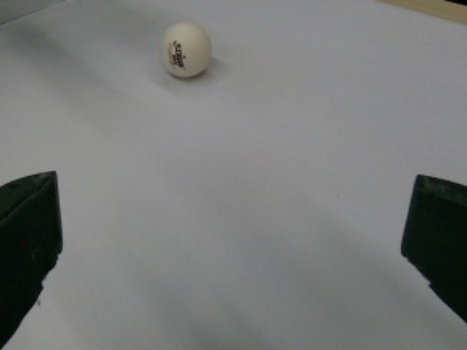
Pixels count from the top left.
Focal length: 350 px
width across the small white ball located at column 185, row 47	1.4 inches
